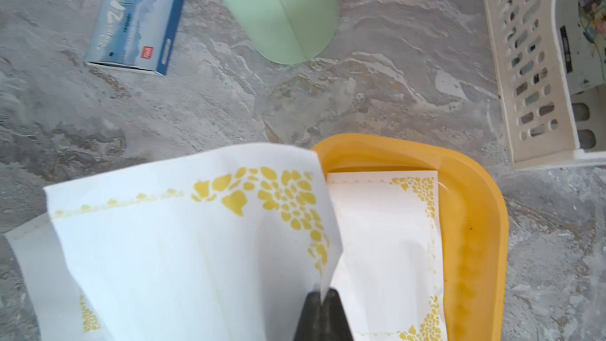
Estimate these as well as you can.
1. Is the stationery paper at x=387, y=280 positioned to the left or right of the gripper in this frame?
right
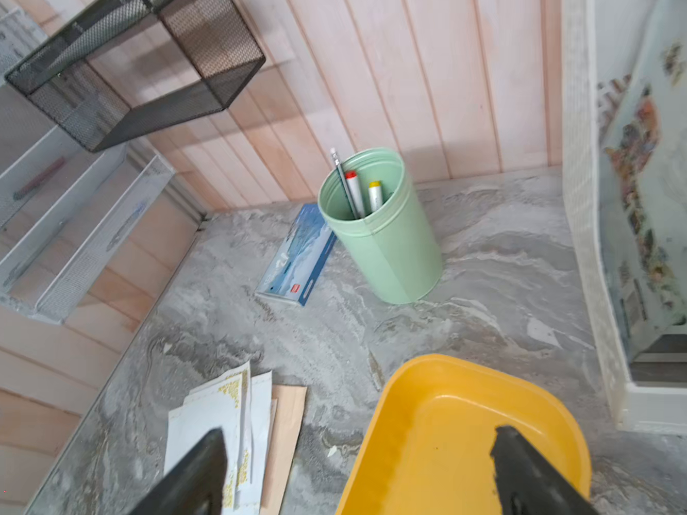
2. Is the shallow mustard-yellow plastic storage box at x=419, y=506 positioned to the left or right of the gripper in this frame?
right
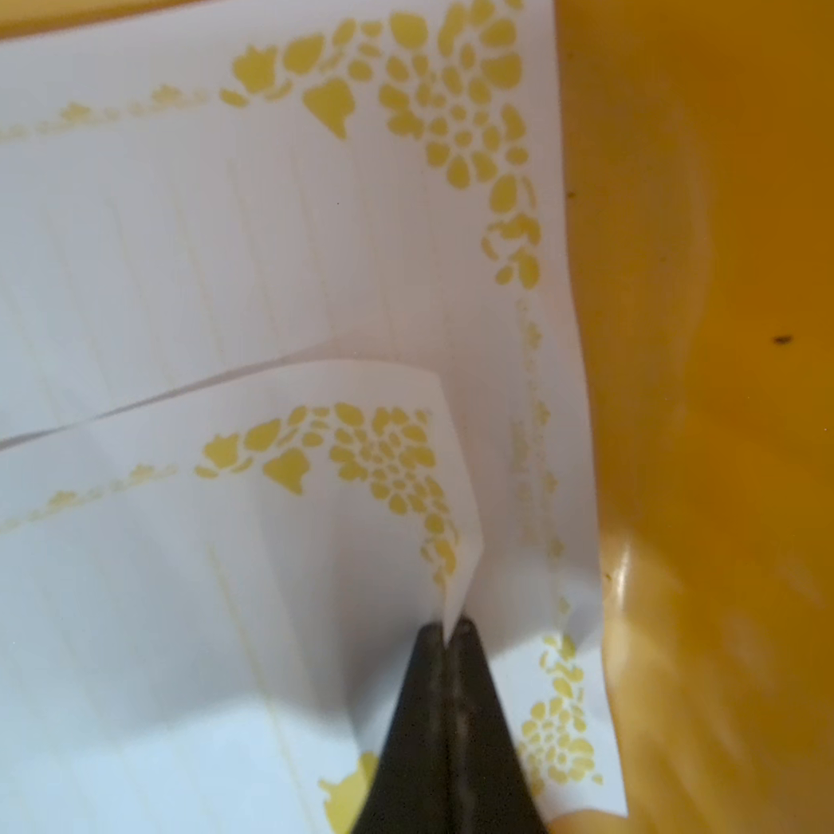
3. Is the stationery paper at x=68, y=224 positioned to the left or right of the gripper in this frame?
left
